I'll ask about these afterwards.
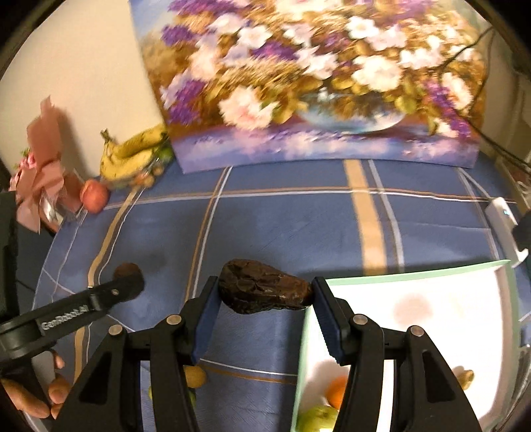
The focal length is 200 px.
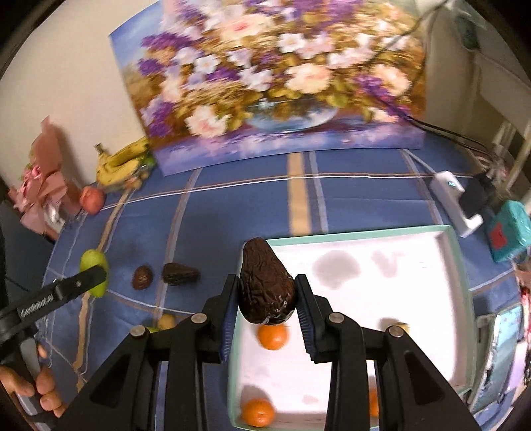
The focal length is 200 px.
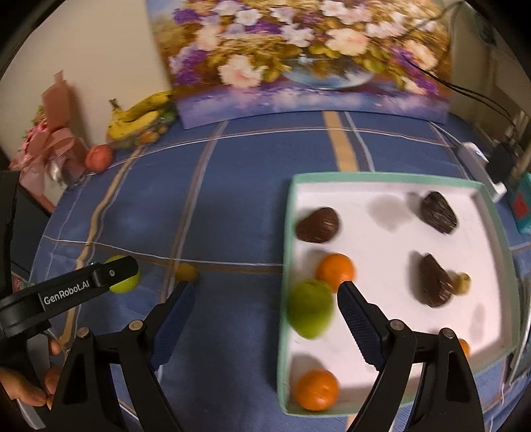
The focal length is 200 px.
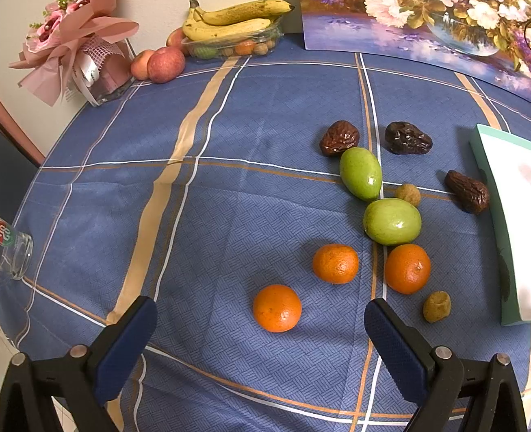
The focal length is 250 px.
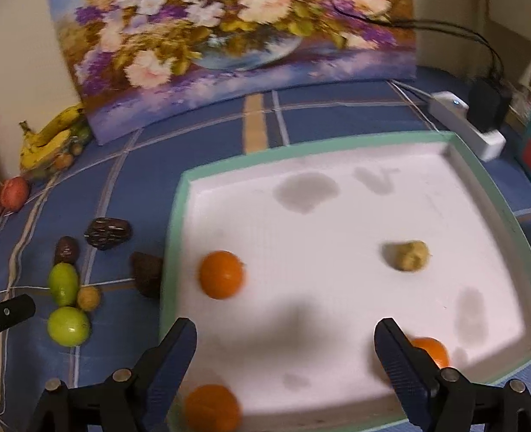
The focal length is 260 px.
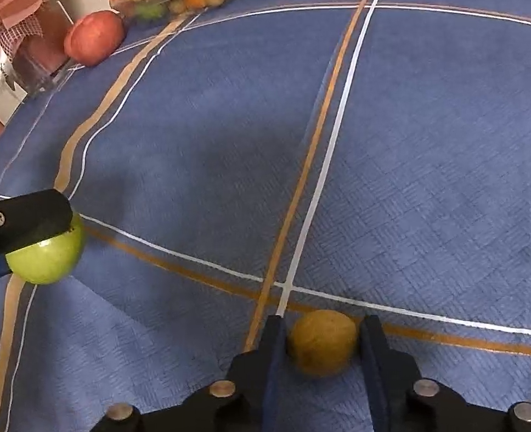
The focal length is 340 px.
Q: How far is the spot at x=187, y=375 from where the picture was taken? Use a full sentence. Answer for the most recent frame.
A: Relative to the camera, the spot at x=187, y=375 sits at a depth of 135 millimeters.
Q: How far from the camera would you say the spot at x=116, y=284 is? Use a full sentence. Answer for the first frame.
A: The distance from the camera to the spot at x=116, y=284 is 115 millimeters.
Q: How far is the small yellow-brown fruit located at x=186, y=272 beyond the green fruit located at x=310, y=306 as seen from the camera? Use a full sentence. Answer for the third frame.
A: The front-to-back separation from the green fruit located at x=310, y=306 back to the small yellow-brown fruit located at x=186, y=272 is 59 millimeters.
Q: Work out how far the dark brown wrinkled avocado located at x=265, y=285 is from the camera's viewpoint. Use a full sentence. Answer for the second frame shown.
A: From where the picture was taken, the dark brown wrinkled avocado located at x=265, y=285 is about 106 millimeters away.
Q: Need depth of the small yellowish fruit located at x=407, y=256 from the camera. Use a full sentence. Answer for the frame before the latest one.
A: The camera's distance to the small yellowish fruit located at x=407, y=256 comes out to 161 millimeters.
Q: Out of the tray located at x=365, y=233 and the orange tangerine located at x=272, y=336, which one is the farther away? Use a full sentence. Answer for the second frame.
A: Measured from the camera, the farther of the tray located at x=365, y=233 and the orange tangerine located at x=272, y=336 is the tray.
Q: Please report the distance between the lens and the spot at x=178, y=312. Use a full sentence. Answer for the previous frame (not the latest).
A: Relative to the camera, the spot at x=178, y=312 sits at a depth of 181 millimeters.
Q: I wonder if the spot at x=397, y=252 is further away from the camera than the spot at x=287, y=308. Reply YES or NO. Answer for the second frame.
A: YES.
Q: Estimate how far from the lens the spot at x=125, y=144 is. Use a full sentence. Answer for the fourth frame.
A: The depth of the spot at x=125, y=144 is 323 millimeters.
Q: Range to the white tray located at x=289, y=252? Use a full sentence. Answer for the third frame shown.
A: In camera coordinates, the white tray located at x=289, y=252 has a depth of 172 millimeters.
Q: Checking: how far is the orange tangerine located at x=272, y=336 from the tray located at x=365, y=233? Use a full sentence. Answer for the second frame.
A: A straight line from the orange tangerine located at x=272, y=336 to the tray located at x=365, y=233 would be 157 millimeters long.
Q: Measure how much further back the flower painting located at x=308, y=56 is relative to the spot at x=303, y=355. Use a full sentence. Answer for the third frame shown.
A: The depth offset of the flower painting located at x=308, y=56 relative to the spot at x=303, y=355 is 104 millimeters.
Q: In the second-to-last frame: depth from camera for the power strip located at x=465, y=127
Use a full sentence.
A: The camera's distance to the power strip located at x=465, y=127 comes out to 242 millimeters.
